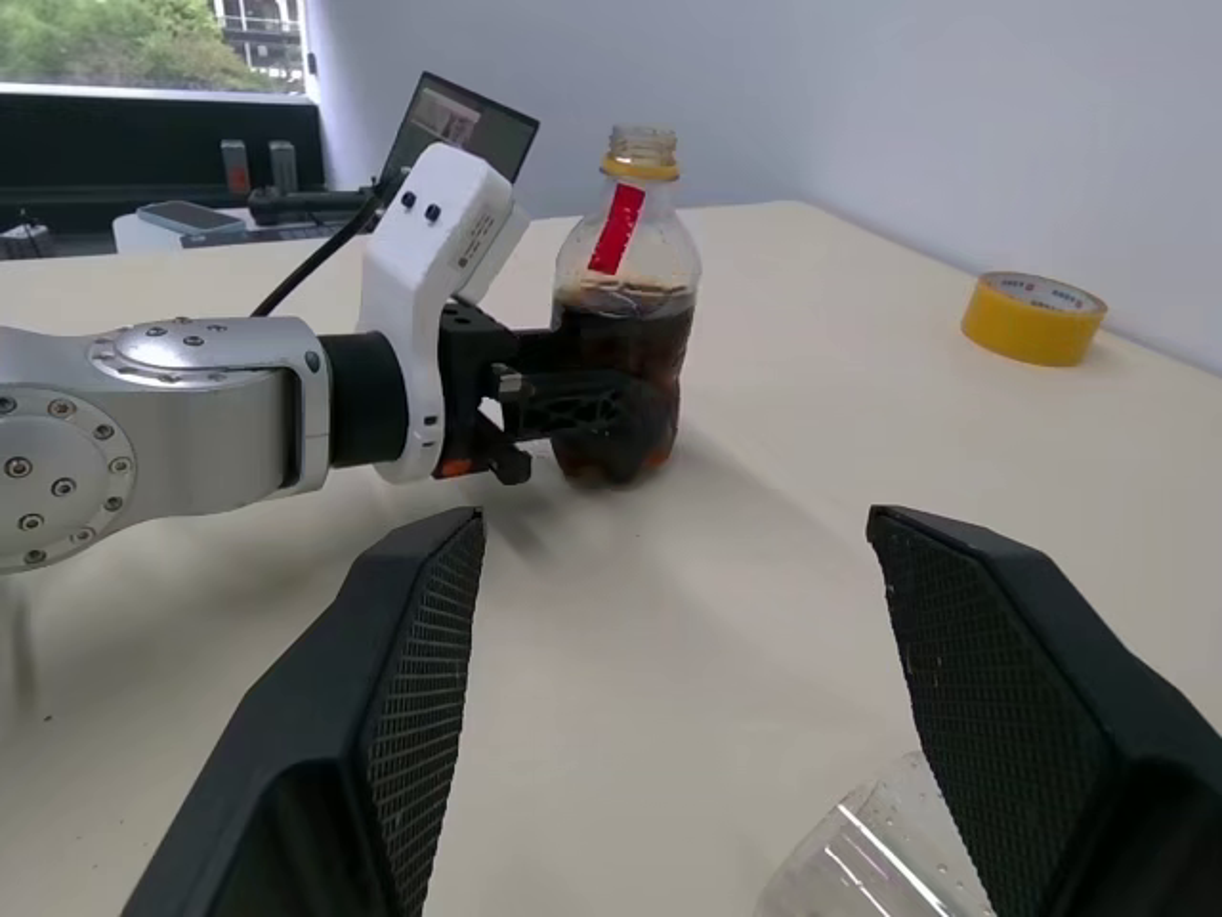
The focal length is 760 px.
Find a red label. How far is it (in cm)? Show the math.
Pixel: (631, 199)
Edges: (602, 272), (633, 188)
Apparent size = √((633 - 602)² + (272 - 188)²) = 90 px
Physical size ≈ 3.5 cm
Distance = focal length × physical size / apparent size = 760 × 3.5 / 90 = 29.6 cm
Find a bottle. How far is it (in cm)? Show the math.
Pixel: (631, 262)
Edges: (598, 481), (648, 129)
Apparent size = √((648 - 598)² + (481 - 129)²) = 356 px
Physical size ≈ 15.8 cm
Distance = focal length × physical size / apparent size = 760 × 15.8 / 356 = 33.7 cm
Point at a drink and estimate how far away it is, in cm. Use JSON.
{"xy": [621, 325], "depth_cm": 31.4}
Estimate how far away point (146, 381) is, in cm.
21.7
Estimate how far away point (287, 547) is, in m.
0.311
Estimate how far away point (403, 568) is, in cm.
7.8
